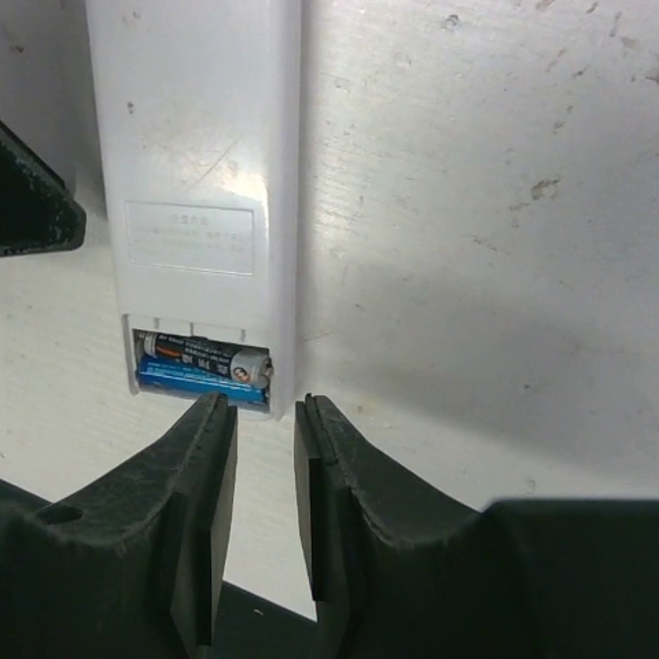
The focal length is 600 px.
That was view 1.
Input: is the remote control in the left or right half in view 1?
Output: left
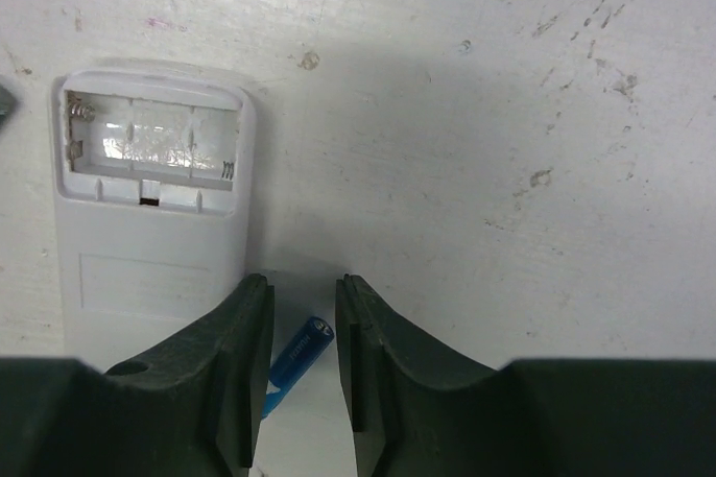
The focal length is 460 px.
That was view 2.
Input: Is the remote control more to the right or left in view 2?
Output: left
